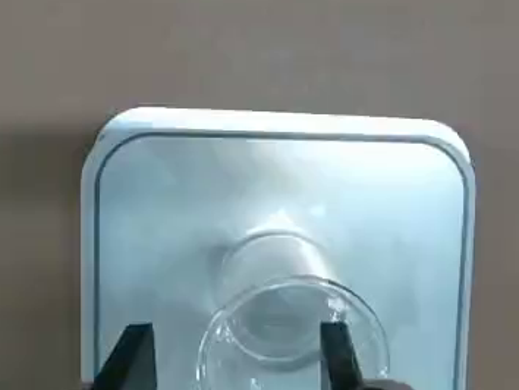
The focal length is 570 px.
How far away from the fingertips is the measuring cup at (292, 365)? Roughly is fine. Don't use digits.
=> fifty-eight millimetres
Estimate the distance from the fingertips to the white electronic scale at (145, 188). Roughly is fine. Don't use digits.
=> sixty-nine millimetres
